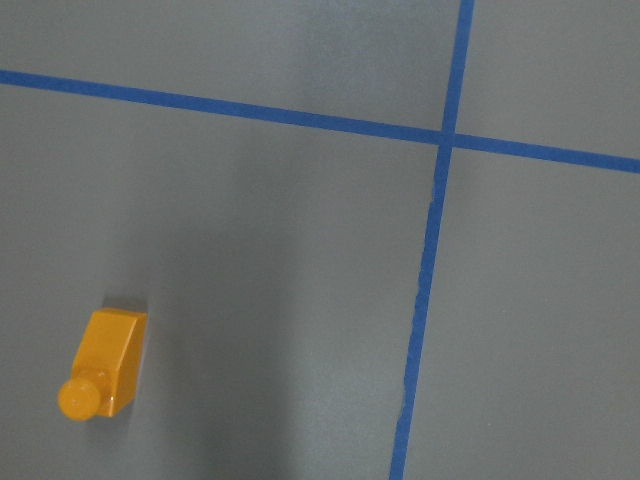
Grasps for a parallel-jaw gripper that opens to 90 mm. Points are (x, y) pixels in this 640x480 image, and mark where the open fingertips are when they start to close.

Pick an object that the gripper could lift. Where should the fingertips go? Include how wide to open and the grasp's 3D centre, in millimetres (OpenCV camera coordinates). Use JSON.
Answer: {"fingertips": [[63, 355], [142, 366]], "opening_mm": 55, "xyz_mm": [-149, 84, 315]}

